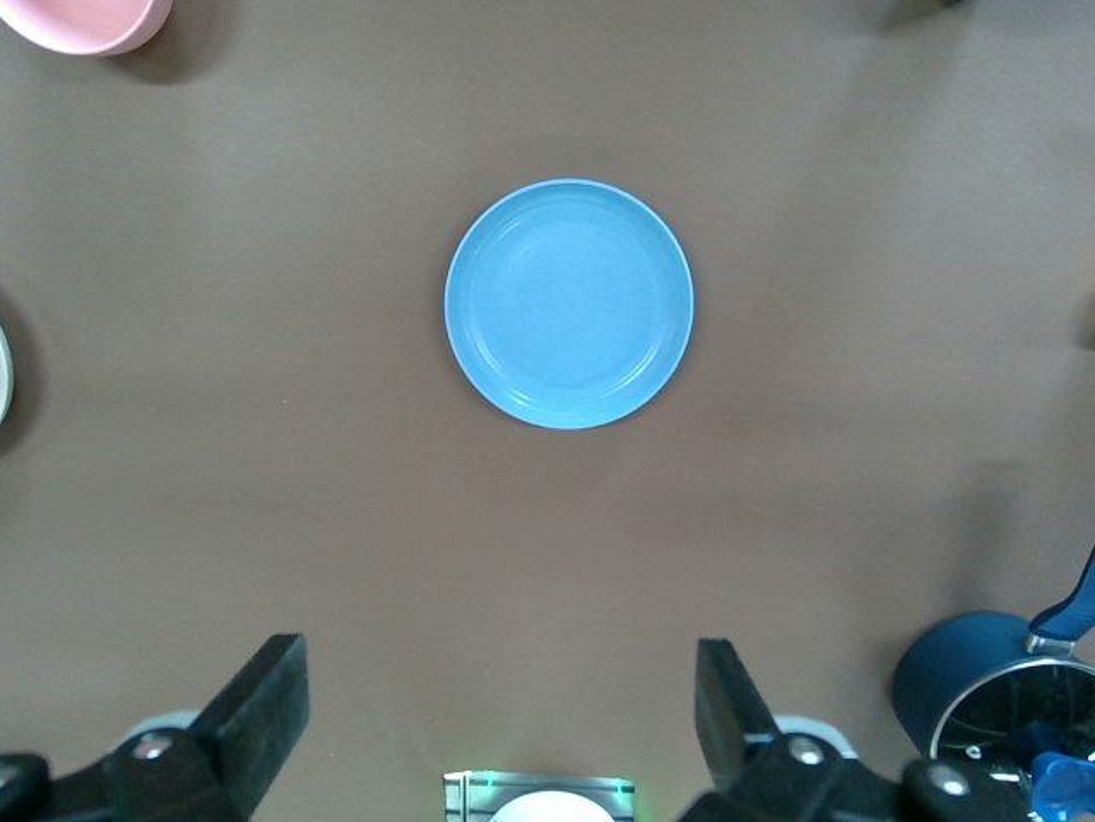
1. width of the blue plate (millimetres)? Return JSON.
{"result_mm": 201}
